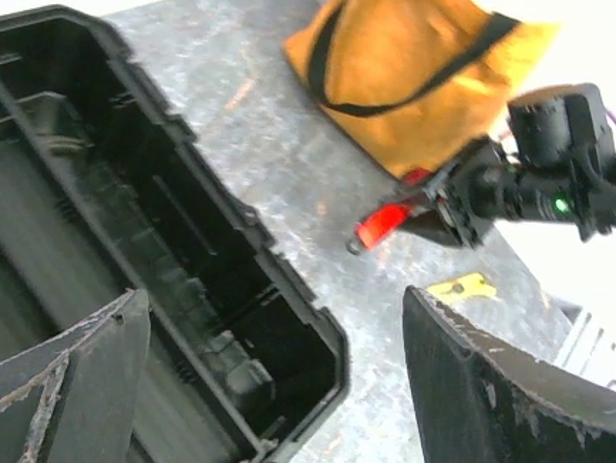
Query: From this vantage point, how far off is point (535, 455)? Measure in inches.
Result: 2.8 inches
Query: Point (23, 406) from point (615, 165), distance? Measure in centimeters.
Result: 50.4 centimeters
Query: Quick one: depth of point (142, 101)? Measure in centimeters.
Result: 49.1 centimeters
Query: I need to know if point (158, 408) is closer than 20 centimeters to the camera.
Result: no
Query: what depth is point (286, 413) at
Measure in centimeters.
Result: 48.5 centimeters
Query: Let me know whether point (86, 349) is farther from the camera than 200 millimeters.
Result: no
